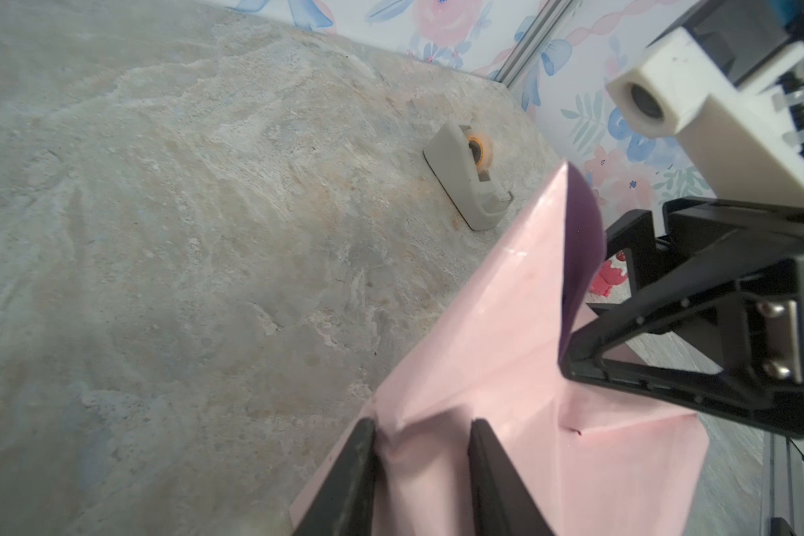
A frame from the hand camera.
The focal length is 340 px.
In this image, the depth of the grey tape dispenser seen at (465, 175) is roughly 36.5 cm.
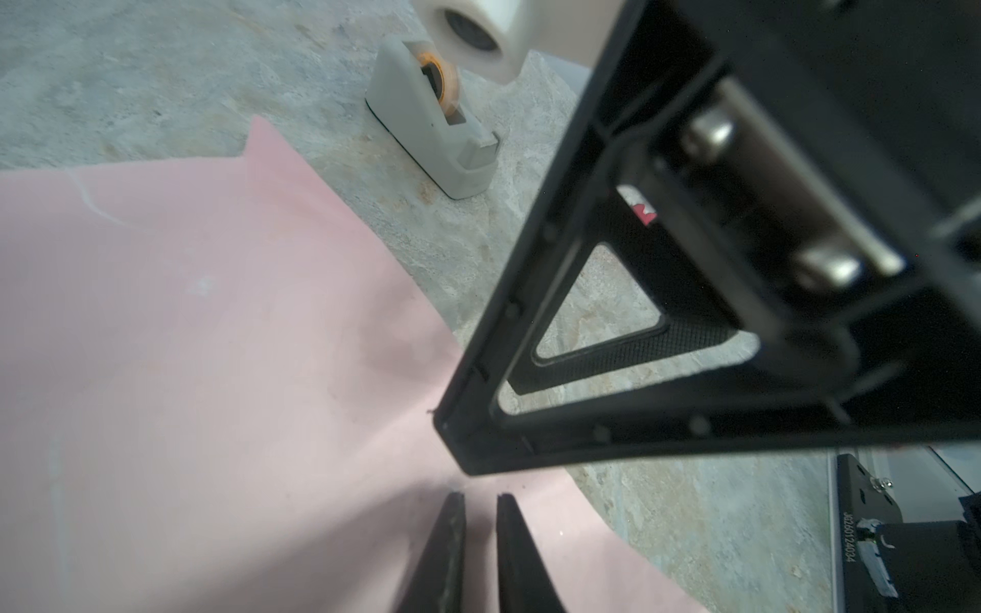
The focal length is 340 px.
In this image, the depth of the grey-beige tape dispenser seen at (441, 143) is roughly 25.4 cm.
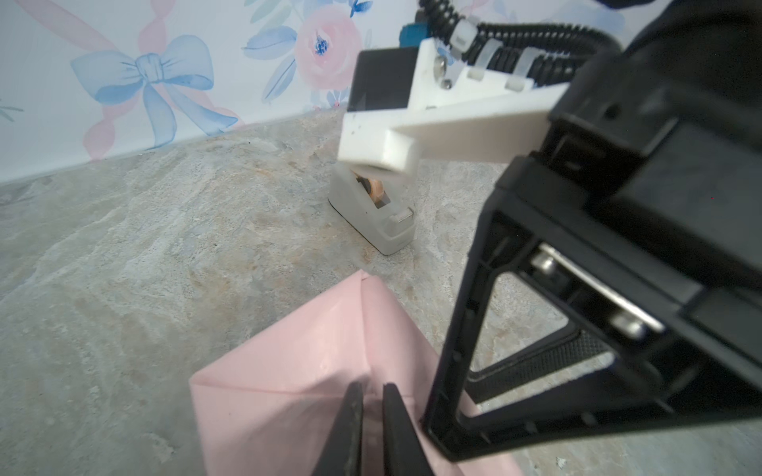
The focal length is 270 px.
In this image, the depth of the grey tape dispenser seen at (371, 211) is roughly 30.0 cm.
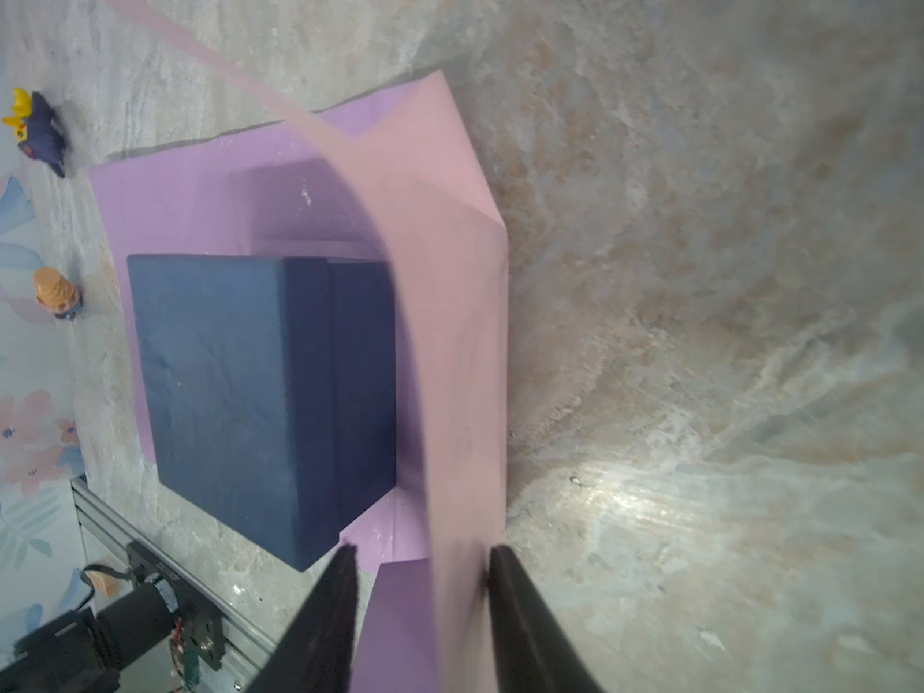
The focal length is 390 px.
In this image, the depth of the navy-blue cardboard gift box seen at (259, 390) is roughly 17.3 cm.
